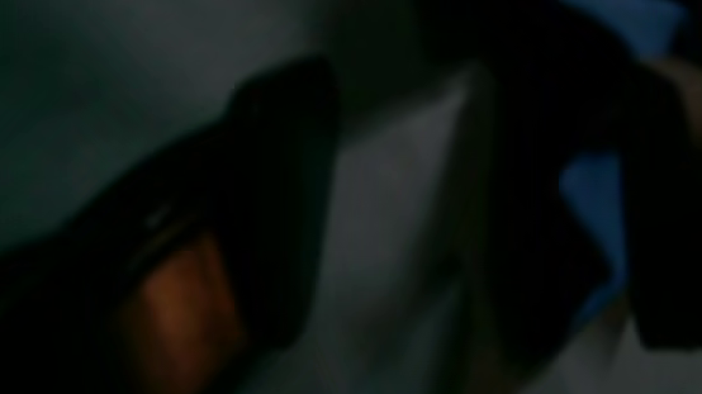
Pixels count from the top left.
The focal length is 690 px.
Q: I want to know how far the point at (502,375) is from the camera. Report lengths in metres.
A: 0.151
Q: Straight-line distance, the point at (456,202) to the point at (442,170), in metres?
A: 0.008
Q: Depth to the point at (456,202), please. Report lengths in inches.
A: 5.4
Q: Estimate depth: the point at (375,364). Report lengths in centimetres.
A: 12.7
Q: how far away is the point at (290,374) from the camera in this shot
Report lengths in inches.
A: 4.5
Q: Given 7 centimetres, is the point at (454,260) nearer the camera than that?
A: No.
